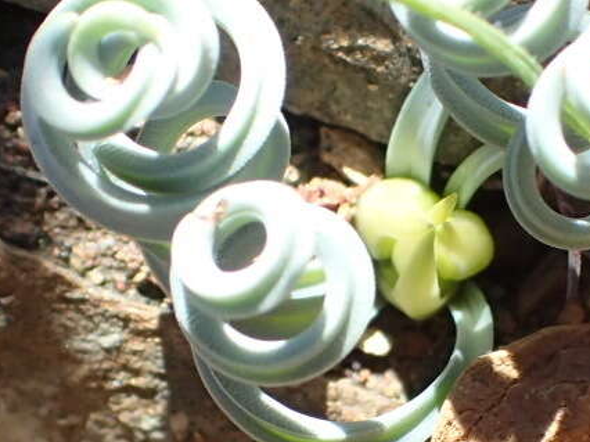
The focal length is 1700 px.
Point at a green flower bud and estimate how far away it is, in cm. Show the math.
Pixel: (420, 244)
Endpoints: (373, 186), (456, 288)
Apparent size = √((456 − 373)² + (288 − 186)²) = 132 px
Actual size ≈ 2.6 cm
Distance from the camera = focal length × actual size ÷ apparent size = 1700 × 2.6 ÷ 132 = 33.5 cm
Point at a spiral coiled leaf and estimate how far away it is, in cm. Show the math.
Pixel: (294, 320)
Endpoints: (186, 218), (421, 439)
Apparent size = √((421 − 186)² + (439 − 218)²) = 323 px
Actual size ≈ 5.3 cm
Distance from the camera = focal length × actual size ÷ apparent size = 1700 × 5.3 ÷ 323 = 27.9 cm
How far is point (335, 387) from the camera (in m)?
0.35
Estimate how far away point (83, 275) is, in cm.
34.7
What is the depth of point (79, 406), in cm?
35.3
